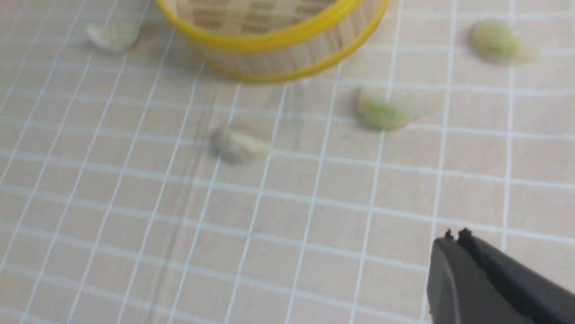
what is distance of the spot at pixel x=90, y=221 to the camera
Depth: 0.395 meters.
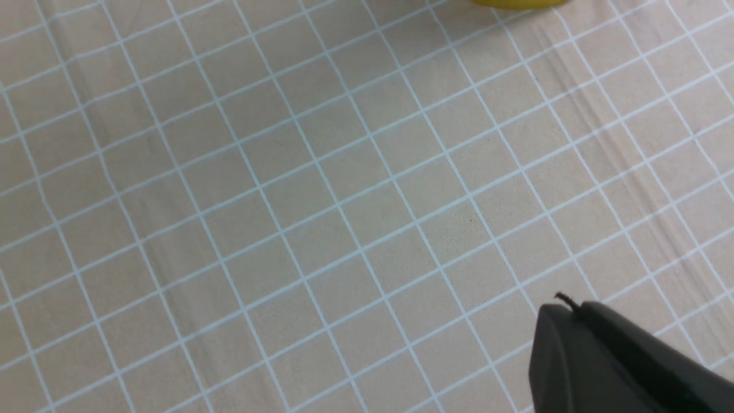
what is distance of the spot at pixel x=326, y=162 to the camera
Depth: 0.408 meters.
